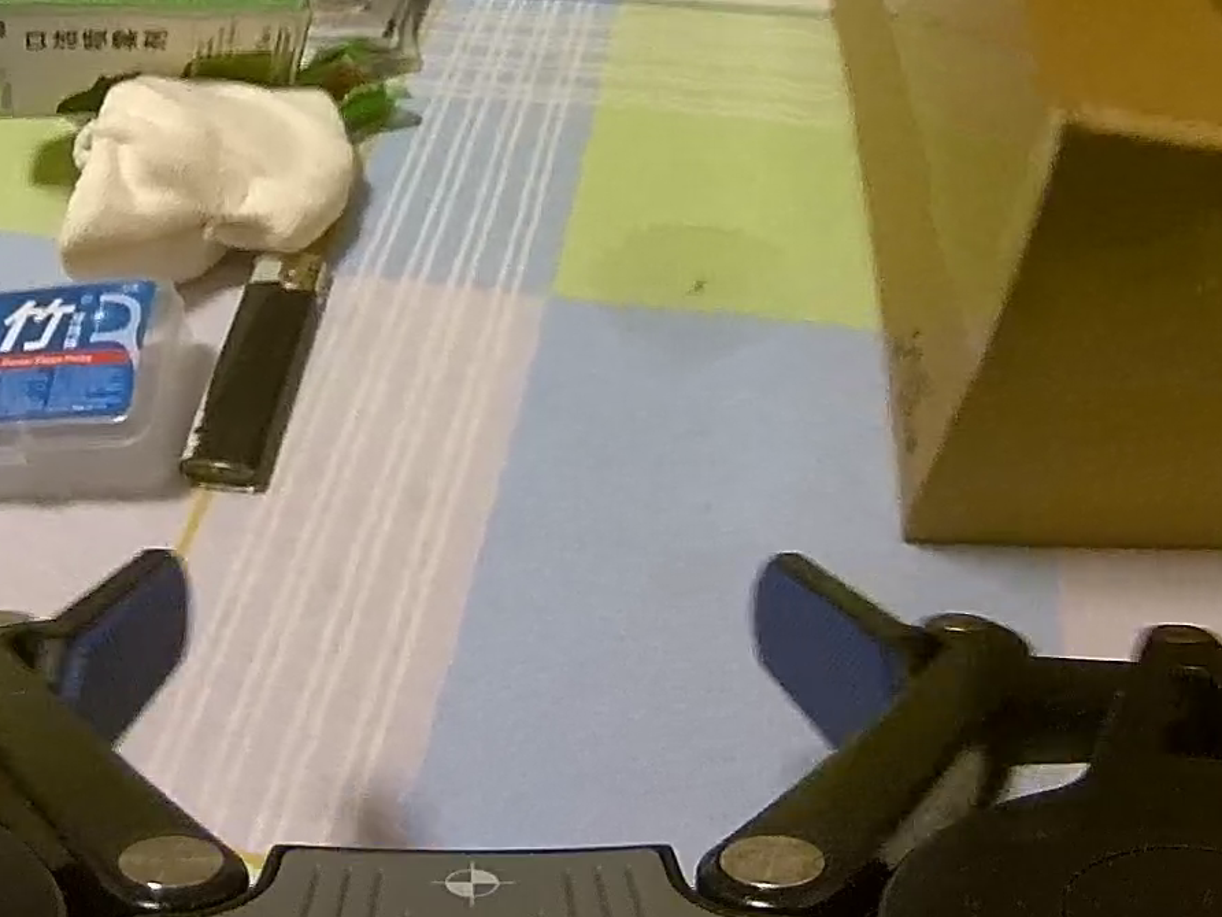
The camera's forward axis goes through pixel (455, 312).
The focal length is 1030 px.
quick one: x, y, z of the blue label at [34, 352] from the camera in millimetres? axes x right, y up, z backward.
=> (-117, -10, -262)
